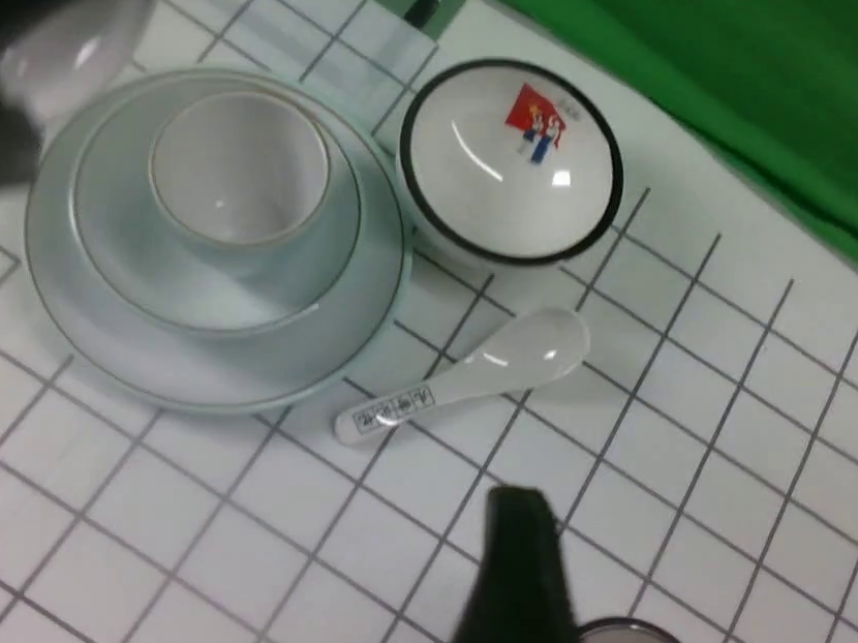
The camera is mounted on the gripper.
<question>With the cup as the goal, is the required motion of the bowl at 509,157 to the left or to the right in the image?</question>
<answer>left</answer>
<question>Across the image, toward the plate at 196,374, which way does the bowl at 509,157 need to go? Left or right?</question>
<answer>left</answer>
<question>vertically in the picture, does the plate at 196,374 go down or up to reach the bowl at 509,157?</question>
<answer>up</answer>
